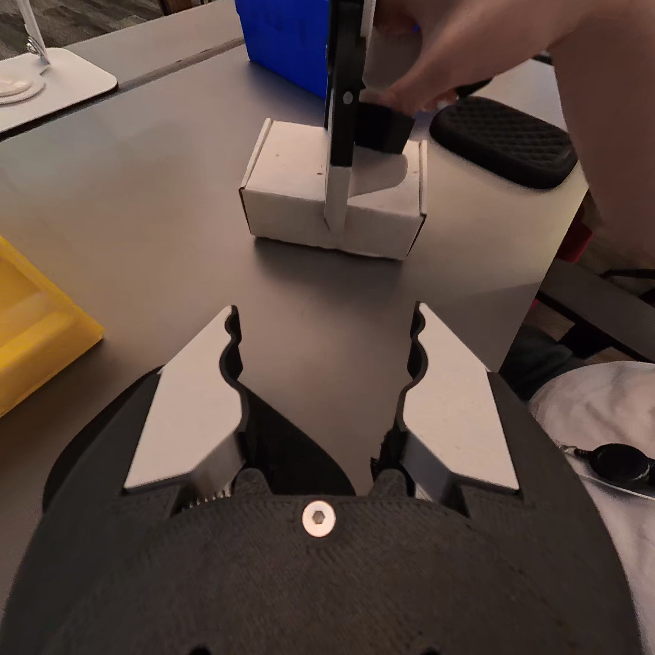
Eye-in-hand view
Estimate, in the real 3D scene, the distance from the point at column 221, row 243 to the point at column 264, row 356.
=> 129 millimetres
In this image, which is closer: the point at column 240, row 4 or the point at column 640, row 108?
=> the point at column 640, row 108
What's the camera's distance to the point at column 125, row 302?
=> 235 millimetres
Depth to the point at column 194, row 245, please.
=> 268 millimetres
